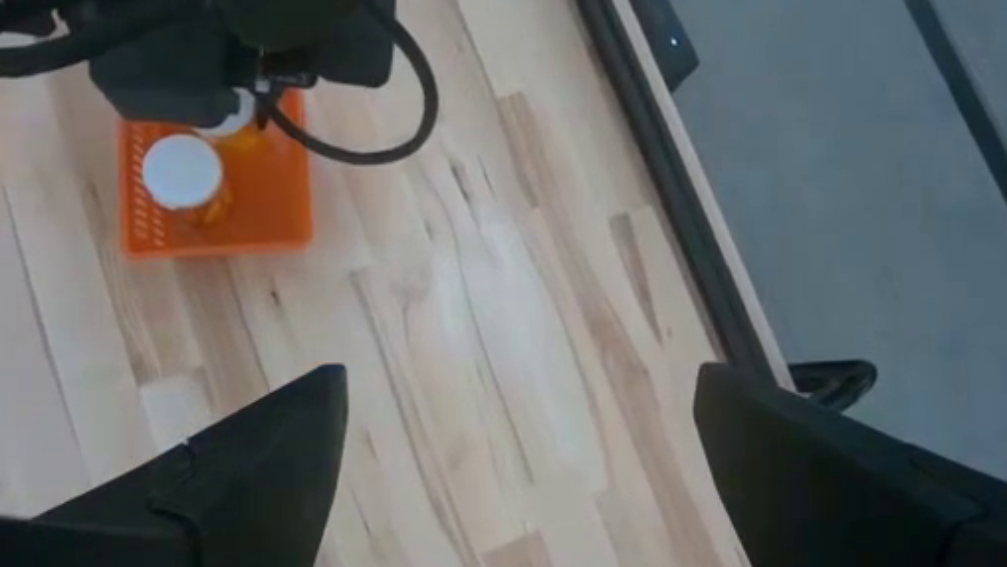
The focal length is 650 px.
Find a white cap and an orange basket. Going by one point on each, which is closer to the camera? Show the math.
White cap: at (179, 161), depth ≈ 38.5 cm
Orange basket: at (268, 225), depth ≈ 45.2 cm
Compare the depths: 38.5 < 45.2
Closer to the camera: white cap
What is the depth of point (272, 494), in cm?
7.5
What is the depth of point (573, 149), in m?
0.502
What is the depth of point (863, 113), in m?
1.595
